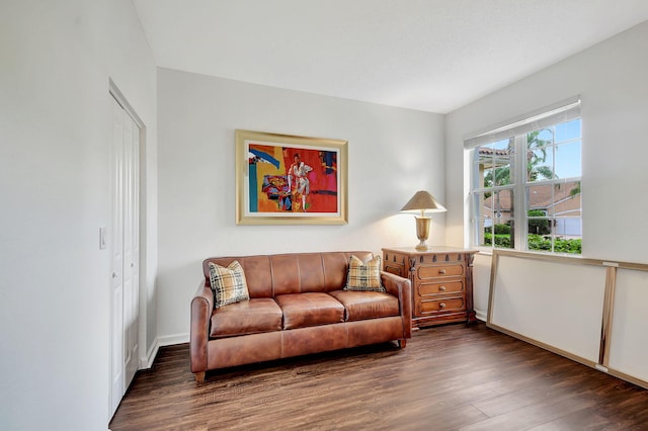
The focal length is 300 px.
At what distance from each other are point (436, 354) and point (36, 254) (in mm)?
2885

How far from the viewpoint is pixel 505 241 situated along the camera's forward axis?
3549 millimetres

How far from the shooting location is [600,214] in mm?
2574

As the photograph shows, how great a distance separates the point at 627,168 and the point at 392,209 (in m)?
2.19

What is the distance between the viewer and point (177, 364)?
2.56m

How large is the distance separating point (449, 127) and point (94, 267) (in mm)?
4276

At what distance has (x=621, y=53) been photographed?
96.3 inches

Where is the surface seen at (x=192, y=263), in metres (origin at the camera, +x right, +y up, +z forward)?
(-1.35, -0.49, 3.09)

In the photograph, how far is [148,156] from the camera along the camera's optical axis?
2596 millimetres

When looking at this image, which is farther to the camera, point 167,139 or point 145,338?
point 167,139

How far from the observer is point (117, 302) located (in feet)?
6.56

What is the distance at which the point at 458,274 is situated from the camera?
11.6 ft

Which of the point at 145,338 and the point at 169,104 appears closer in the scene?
the point at 145,338

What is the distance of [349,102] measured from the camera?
3750 millimetres

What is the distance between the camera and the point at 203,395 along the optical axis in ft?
6.91

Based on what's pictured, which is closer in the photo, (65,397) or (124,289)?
(65,397)

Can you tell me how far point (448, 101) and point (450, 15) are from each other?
176cm

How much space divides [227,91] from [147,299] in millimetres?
2198

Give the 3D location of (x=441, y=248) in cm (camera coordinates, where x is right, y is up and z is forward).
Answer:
(149, -42, 381)

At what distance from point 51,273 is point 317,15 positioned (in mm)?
2263

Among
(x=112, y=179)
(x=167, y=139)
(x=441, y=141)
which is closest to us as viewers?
(x=112, y=179)

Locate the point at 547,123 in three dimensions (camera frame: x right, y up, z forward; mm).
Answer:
(2244, 921, 3021)

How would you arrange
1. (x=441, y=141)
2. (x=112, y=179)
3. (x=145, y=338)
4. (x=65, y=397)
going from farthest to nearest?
(x=441, y=141) → (x=145, y=338) → (x=112, y=179) → (x=65, y=397)
